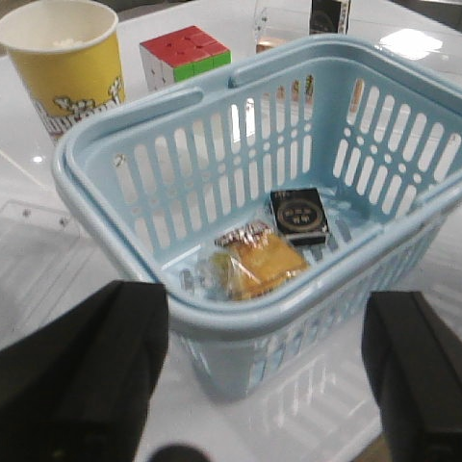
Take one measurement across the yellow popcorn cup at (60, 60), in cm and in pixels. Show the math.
Physical span ≈ 10.7 cm
Edge pixels: (23, 81), (115, 30)
Apparent span = √((115 - 23)² + (81 - 30)²) = 105 px
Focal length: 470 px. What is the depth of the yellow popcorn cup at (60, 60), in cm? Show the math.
Distance from the camera = focal length · physical span / apparent span = 470 · 10.7 / 105 = 47.9 cm
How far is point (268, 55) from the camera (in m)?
0.439
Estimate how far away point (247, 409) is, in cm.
39.2
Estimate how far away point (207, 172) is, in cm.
46.7
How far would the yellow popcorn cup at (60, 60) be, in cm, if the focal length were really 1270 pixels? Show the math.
Distance from the camera = focal length · physical span / apparent span = 1270 · 10.7 / 105 = 129.4 cm
